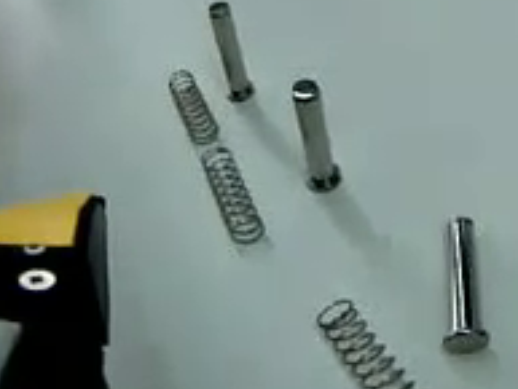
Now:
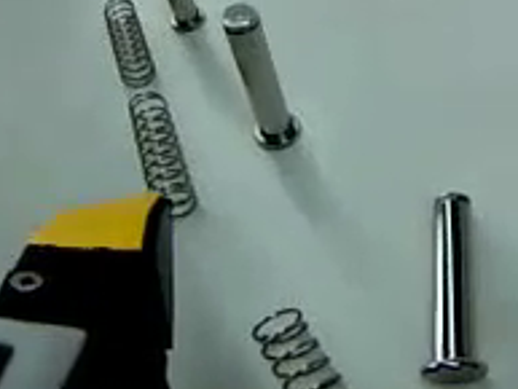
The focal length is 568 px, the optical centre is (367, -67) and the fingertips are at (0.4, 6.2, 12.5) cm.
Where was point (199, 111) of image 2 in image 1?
[258, 161]
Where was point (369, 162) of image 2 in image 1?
[396, 198]
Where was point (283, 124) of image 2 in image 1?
[328, 172]
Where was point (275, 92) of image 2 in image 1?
[325, 147]
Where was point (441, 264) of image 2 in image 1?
[451, 263]
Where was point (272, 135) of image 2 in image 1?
[320, 180]
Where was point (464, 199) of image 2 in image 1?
[469, 221]
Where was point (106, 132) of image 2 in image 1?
[179, 179]
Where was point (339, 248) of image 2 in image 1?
[376, 260]
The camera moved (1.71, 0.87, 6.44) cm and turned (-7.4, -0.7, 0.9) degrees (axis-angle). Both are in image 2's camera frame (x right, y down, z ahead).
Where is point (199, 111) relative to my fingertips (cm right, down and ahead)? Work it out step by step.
Match in image 1: (258, 161)
Lens distortion: noticeable, but triangulation still works here
Without the rotation = (258, 161) rotated by (7.4, 0.7, -0.9) degrees = (272, 81)
Shift in x = 272 - 199 = 73 px
Pixels from centre = 272 - 367 = -95 px
Depth = (focal length * move right - pixels from centre * move ahead) / shift = (568 * 1.71 - (-95) * 6.44) / 73 = (971.28 - (-611.8)) / 73 = 1583.08 / 73 = 21.7 cm
Right of the camera: about -6.8 cm
Down from the camera: about 7.2 cm
From the fingertips = (right, down, depth) - fingertips = (-6.8, 7.2, 21.7) - (0.4, 6.2, 12.5) = (-7.2, 1.0, 9.2) cm
Between the fingers? no
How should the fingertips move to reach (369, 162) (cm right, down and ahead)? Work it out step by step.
Match in image 1: (396, 198)
Lens distortion: too large to triangulate
Estimated depth: about 18.2 cm
Right of the camera: about 0.1 cm
Down from the camera: about 7.8 cm
From the fingertips = (right, down, depth) - fingertips = (0.1, 7.8, 18.2) - (0.4, 6.2, 12.5) = (-0.3, 1.6, 5.7) cm
Between the fingers? no
